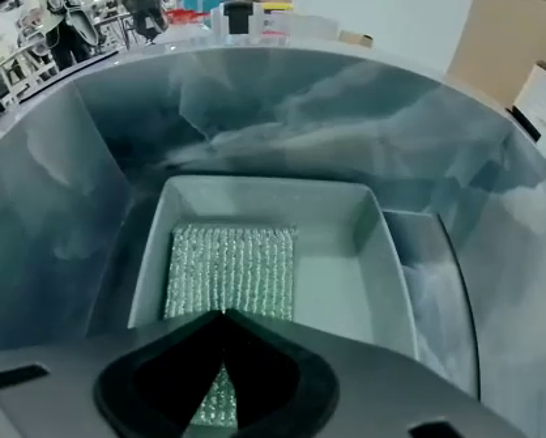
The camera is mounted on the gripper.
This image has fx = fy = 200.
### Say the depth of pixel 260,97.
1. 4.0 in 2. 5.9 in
1

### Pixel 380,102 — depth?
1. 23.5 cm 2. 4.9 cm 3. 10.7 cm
3

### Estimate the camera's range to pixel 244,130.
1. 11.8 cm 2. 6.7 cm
1

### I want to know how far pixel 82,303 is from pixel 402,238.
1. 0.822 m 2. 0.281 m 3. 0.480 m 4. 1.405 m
2

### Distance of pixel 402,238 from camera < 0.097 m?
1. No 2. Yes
1

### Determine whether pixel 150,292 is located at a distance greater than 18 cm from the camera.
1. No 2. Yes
1

